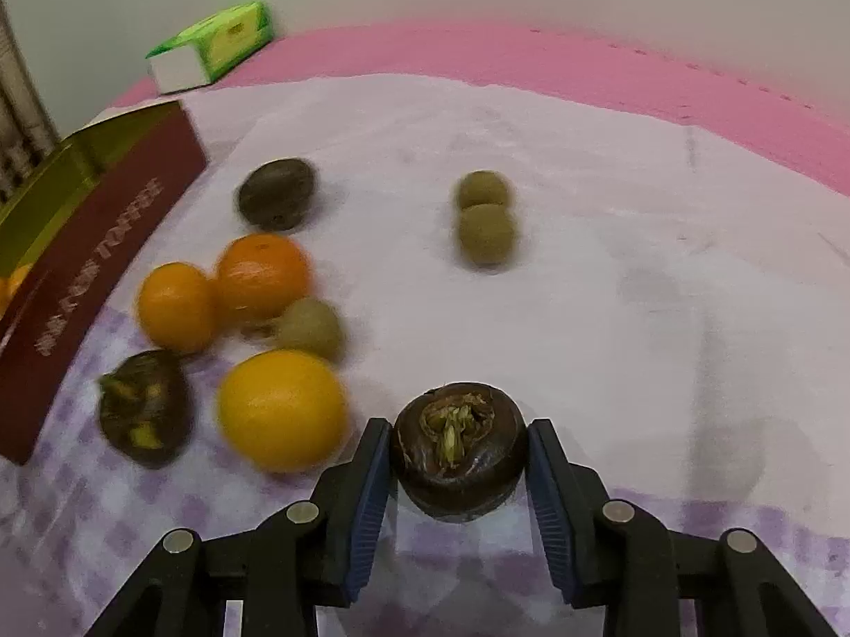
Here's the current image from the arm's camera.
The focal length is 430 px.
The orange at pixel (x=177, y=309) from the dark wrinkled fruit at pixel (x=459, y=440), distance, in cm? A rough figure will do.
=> 11 cm
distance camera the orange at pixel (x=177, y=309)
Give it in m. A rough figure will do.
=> 0.13 m
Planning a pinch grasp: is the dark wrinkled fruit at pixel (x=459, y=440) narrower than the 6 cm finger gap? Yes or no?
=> Yes
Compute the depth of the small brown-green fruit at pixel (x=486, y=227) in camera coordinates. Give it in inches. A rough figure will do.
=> 6 in
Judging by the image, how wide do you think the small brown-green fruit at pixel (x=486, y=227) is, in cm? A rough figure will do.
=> 2 cm
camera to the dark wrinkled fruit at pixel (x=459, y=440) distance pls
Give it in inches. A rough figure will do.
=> 4 in
